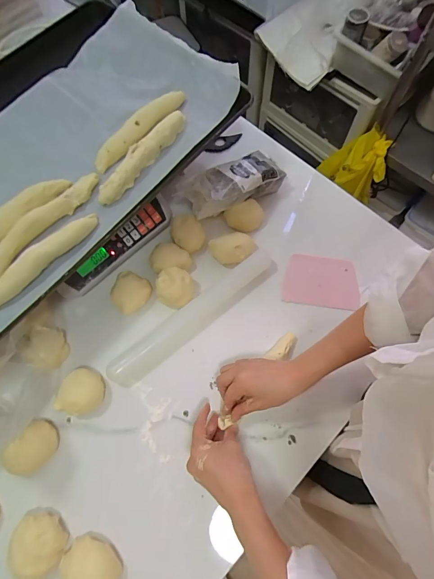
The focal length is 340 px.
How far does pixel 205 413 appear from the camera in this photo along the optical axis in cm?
46.8

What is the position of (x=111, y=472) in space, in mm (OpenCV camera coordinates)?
(-150, 260, 481)

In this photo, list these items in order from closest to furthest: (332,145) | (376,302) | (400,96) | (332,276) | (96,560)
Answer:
1. (376,302)
2. (96,560)
3. (332,276)
4. (400,96)
5. (332,145)

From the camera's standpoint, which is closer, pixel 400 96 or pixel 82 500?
pixel 82 500

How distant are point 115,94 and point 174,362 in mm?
482

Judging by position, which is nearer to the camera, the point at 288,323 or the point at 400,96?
the point at 288,323

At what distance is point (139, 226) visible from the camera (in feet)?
1.908

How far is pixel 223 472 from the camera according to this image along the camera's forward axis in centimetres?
39.3

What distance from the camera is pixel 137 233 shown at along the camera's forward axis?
1.910 feet

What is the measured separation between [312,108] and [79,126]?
1016 mm

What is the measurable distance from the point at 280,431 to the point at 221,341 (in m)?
0.160

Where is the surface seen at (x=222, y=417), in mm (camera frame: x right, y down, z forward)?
(7, 185, 491)

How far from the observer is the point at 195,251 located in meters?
0.598

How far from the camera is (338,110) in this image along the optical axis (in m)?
1.240

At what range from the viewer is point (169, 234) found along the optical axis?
23.92 inches

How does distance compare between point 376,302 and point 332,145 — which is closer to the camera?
point 376,302

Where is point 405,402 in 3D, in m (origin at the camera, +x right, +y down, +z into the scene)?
(0.157, 0.094, 0.282)

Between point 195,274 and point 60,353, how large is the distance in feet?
0.824

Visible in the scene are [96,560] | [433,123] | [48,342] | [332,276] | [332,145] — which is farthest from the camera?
[332,145]

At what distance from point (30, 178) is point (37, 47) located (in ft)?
0.891

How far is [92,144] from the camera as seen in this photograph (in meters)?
0.580

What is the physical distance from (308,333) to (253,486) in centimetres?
25.0

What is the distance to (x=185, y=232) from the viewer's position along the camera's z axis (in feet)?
1.919
